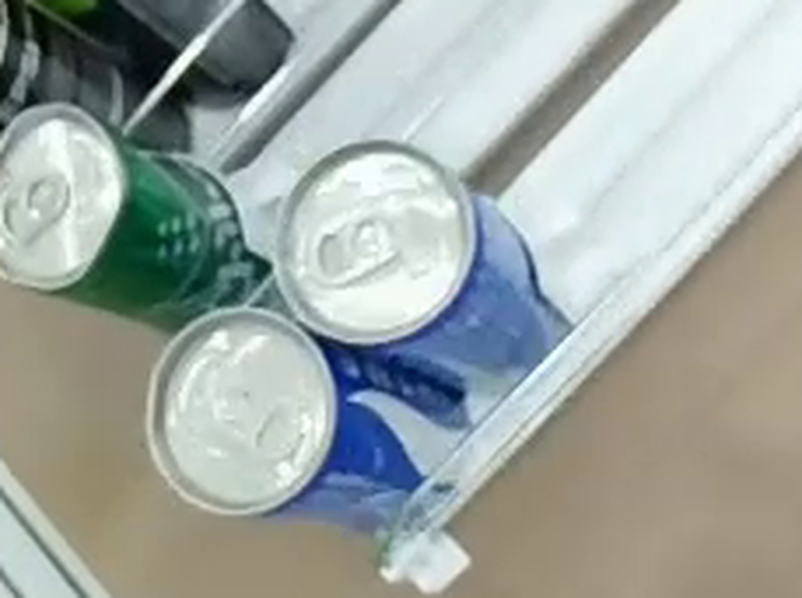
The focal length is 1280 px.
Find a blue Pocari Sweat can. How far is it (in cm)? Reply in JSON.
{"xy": [404, 267], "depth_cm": 30.2}
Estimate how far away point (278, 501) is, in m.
0.307
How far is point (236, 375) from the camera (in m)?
0.315
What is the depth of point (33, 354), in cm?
50.6
